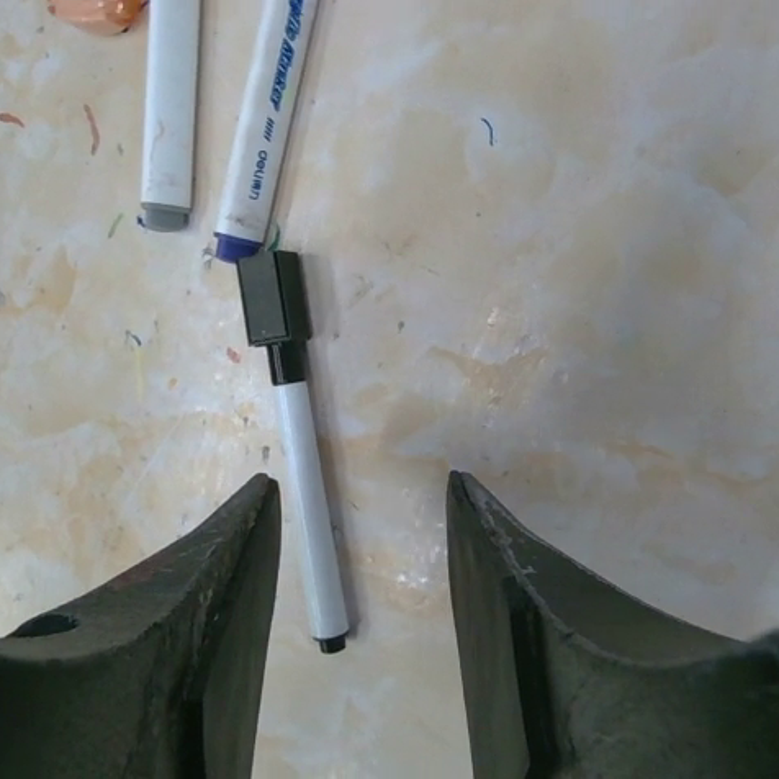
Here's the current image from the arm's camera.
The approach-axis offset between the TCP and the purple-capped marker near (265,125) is 8.4 centimetres.
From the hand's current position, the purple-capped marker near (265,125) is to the left.
